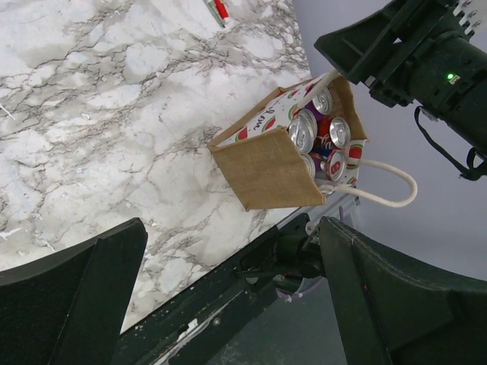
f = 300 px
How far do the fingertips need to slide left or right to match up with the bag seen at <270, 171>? Best guess: 4.5 centimeters right.
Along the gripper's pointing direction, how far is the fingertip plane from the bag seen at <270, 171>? Roughly 21.7 centimeters.
